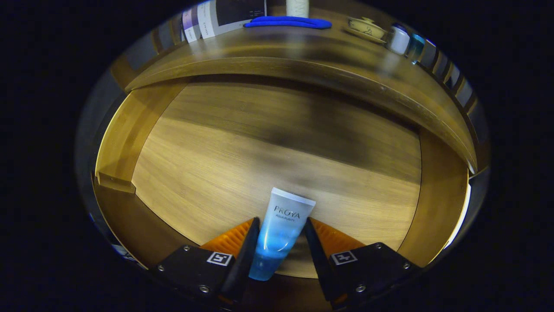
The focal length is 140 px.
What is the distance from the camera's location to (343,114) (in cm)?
18.2

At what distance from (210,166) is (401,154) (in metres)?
0.279

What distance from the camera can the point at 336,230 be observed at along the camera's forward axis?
0.111 meters

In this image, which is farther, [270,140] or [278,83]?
[278,83]

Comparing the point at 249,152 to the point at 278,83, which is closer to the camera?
the point at 249,152

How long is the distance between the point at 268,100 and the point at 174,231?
0.265 metres

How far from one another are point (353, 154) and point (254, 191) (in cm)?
13.3

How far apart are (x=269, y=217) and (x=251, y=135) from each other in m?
0.114

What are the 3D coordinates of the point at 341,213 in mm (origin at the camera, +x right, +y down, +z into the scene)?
(72, 70, 146)

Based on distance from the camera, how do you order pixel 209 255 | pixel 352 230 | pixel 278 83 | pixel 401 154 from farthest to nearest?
pixel 278 83
pixel 401 154
pixel 352 230
pixel 209 255

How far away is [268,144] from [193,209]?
0.459ft

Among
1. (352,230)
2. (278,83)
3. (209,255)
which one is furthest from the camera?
(278,83)

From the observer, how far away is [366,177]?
0.511 ft

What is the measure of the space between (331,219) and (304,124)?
140 mm

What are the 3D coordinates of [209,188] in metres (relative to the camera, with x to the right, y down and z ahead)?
(-0.090, 0.039, 0.159)

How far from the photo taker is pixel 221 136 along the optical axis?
17.8 centimetres

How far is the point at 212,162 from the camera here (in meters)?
0.168

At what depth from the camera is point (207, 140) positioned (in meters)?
0.177

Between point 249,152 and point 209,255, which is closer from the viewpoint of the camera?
point 209,255

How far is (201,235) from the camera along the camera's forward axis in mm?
141

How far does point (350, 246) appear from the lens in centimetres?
8.1

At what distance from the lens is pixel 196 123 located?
7.32 inches

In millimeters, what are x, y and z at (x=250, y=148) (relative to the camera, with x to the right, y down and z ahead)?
(-37, -18, 171)
